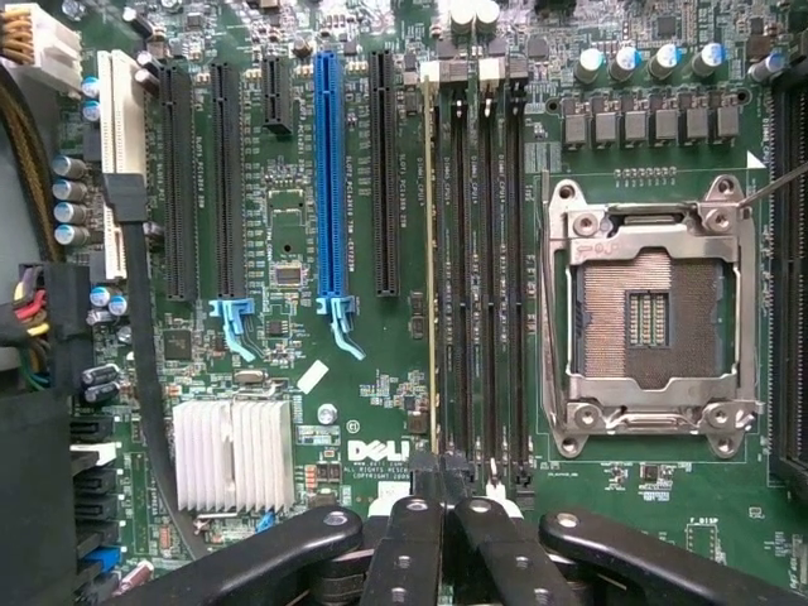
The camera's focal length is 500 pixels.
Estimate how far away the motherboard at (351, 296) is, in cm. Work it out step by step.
Physical size ≈ 26.6 cm
Edges: (91, 296), (797, 296)
Size in pixels = 797 - 91 = 706 px
Depth = focal length × physical size / size in pixels = 500 × 26.6 / 706 = 18.8 cm
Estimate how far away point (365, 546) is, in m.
0.10
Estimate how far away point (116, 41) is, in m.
0.20
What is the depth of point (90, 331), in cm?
20.1
